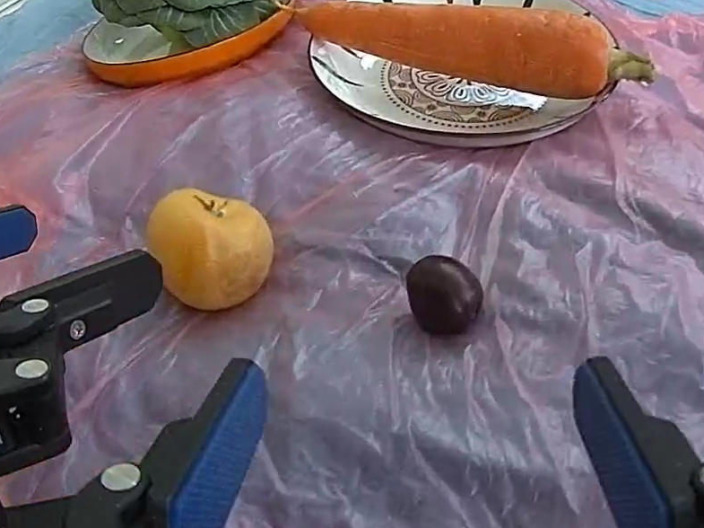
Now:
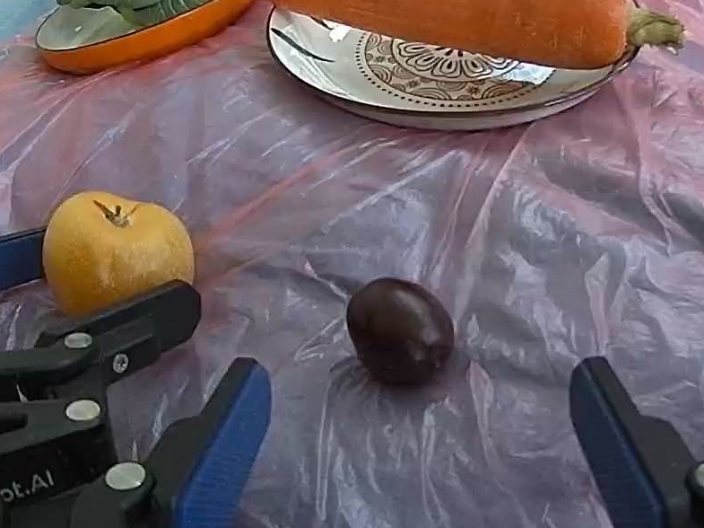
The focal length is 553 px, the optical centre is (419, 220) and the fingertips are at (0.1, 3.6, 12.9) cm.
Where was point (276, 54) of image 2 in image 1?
[320, 79]
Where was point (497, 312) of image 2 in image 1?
[512, 281]
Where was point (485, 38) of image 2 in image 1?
[494, 72]
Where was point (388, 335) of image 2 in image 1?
[438, 292]
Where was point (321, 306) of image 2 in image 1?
[378, 279]
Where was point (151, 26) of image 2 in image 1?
[200, 47]
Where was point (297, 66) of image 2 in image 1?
[337, 89]
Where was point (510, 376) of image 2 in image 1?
[524, 326]
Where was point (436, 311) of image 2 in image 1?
[470, 278]
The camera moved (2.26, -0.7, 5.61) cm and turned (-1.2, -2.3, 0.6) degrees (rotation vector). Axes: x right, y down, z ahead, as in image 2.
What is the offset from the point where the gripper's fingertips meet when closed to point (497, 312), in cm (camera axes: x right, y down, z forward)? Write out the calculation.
Match in image 1: (512, 281)
Lens distortion: small
Corrected for the turn = (512, 281) rotated by (1.2, 2.3, -0.6) degrees = (535, 269)
Disparity in y = 269 − 312 = -43 px
Pixels from centre = 269 − 220 = 49 px
Depth = (focal length × move down − pixels from centre × move ahead) ÷ disparity = (553 × (-0.7) − 49 × 5.61) ÷ (-43) = (-387.1 − 274.89) ÷ (-43) = -661.99 ÷ (-43) = 15.4 cm
Right of the camera = (x − centre x) × depth ÷ focal length = (497 − 419) × 15.4 ÷ 553 = 2.2 cm
Down from the camera = (y − centre y) × depth ÷ focal length = (312 − 220) × 15.4 ÷ 553 = 2.6 cm
From the fingertips = (right, down, depth) − fingertips = (2.2, 2.6, 15.4) − (0.1, 3.6, 12.9) = (2.1, -1.0, 2.5) cm
Would the fingertips close on that exact spot? no
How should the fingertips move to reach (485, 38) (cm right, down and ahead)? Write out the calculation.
Match in image 1: (494, 72)
Lens distortion: small
Corrected for the turn = (494, 72) rotated by (1.2, 2.3, -0.6) degrees = (516, 58)
Disparity in x = 516 − 485 = 31 px
Pixels from centre = 516 − 419 = 97 px
Depth = (focal length × move right − pixels from centre × move ahead) ÷ disparity = (553 × 2.26 − 97 × 5.61) ÷ 31 = (1249.78 − 544.17) ÷ 31 = 705.61 ÷ 31 = 22.8 cm
Right of the camera ≈ 2.9 cm
Down from the camera ≈ -7.9 cm
From the fingertips = (right, down, depth) − fingertips = (2.9, -7.9, 22.8) − (0.1, 3.6, 12.9) = (2.8, -11.5, 9.9) cm
Would the fingertips close on that exact spot? no
